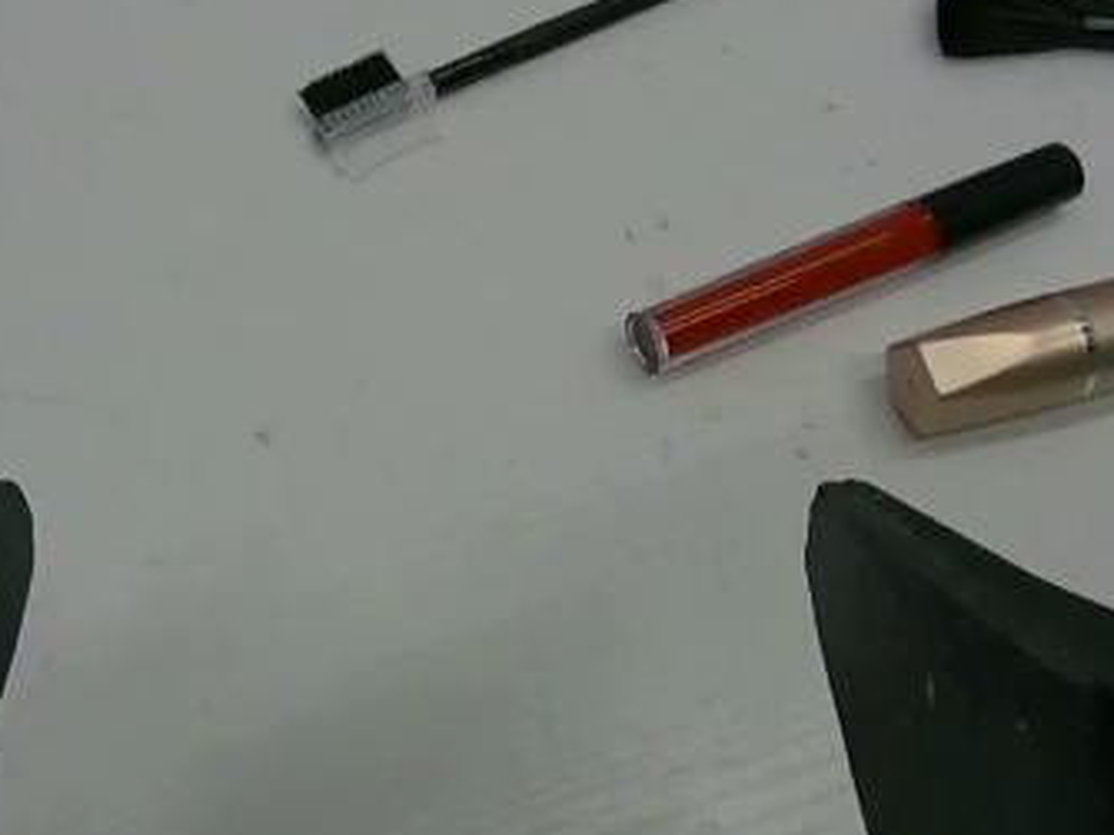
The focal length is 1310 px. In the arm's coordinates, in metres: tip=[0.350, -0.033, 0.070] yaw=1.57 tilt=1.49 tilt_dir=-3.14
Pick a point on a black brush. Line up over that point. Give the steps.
Black brush: at (999, 4)
Going straight down, the gripper lands at: (426, 740)
Gap right in the image: about 0.130 m
Gap up in the image: about 0.168 m
Image right, in the arm's axes = (cos(yaw), sin(yaw)) = (cos(1.57), sin(1.57)) = (0.001, 1.000)
Image up, in the arm's axes = (-sin(yaw), cos(yaw)) = (-1.000, 0.001)
Move = gap right * image right + gap up * image up = 0.130 * (0.001, 1.000) + 0.168 * (-1.000, 0.001) = (-0.168, 0.130) m
Goal = tip + move = (0.350, -0.033) + (-0.168, 0.130) = (0.182, 0.097) m
Length of the move = sqrt((-0.168)^2 + 0.130^2) = 0.212 m
Already lined up (within 0.02 m)? 0.212 >= 0.02, so no
